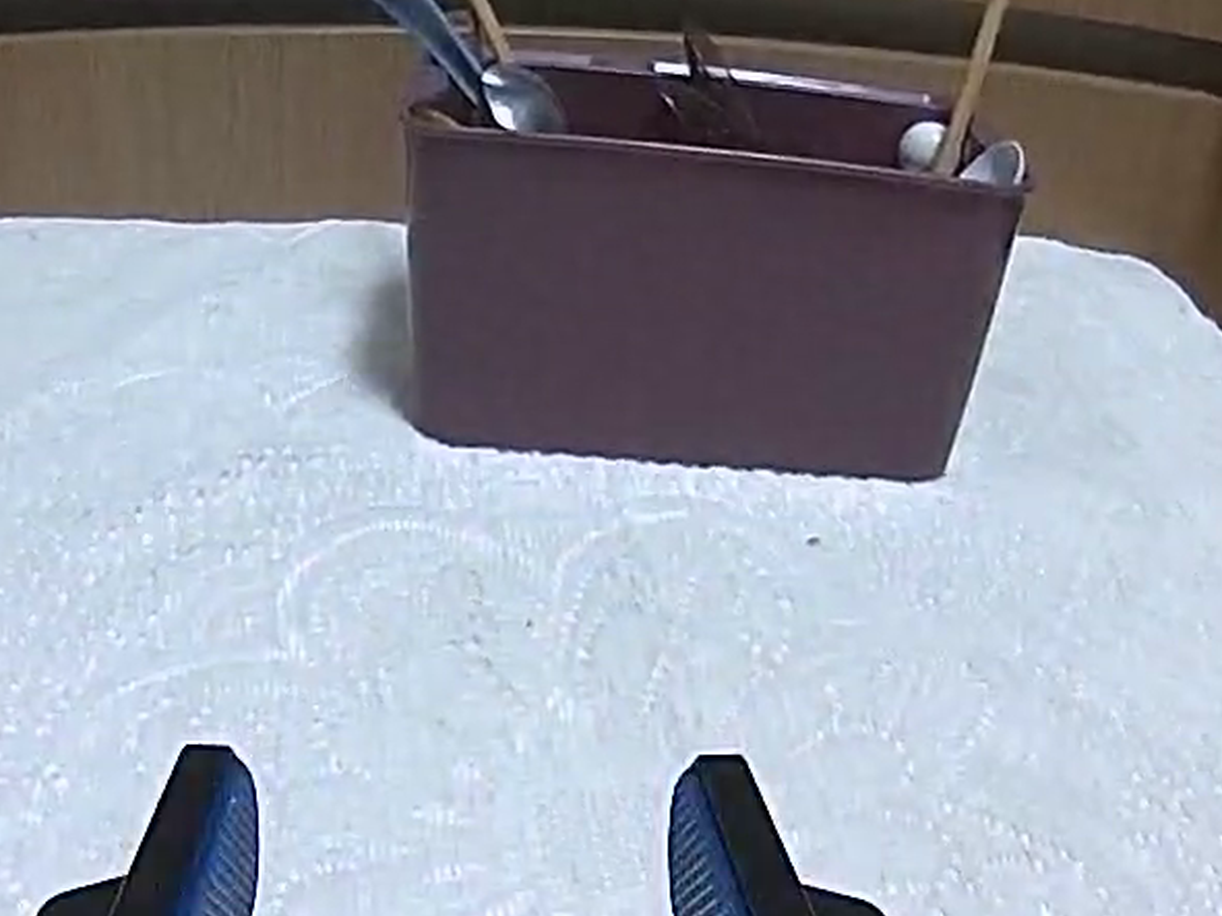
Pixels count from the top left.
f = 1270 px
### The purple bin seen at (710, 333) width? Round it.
About 18 cm.

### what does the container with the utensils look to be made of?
smooth plastic, by the look of it

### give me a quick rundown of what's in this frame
A dark purple bin holding spoons and other utensils stands on a pale, textured cloth. Behind it is a brown, wood-like surface. Two black and blue gripper fingers poke in from the bottom edge.

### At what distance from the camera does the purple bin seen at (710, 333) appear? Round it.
About 38 cm.

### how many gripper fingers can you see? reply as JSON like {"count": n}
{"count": 2}

